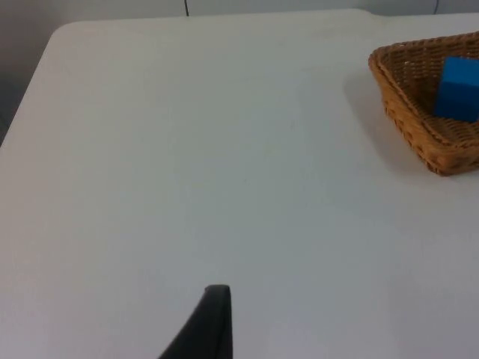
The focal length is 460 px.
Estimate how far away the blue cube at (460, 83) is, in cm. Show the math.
Real size ≈ 7.0 cm
Edge pixels: (455, 119), (465, 58)
Size in pixels = √((465 - 455)² + (119 - 58)²) = 62 px
Distance = focal length × real size / size in pixels = 460 × 7.0 / 62 = 51.9 cm
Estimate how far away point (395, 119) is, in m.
0.55
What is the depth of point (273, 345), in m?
0.39
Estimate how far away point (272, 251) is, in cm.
45.7
